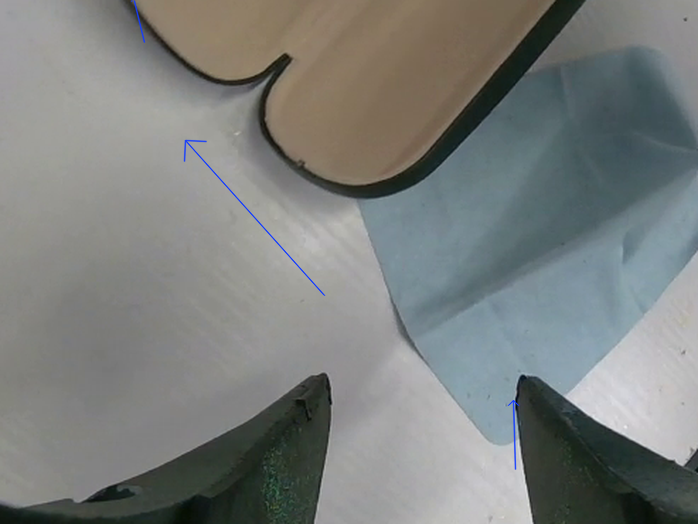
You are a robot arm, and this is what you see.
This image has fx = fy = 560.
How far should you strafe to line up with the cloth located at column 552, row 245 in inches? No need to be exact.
right by 2in

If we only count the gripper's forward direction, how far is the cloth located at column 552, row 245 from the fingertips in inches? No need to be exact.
3in

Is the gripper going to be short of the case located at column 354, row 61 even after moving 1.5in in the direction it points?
yes

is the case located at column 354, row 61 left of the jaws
yes

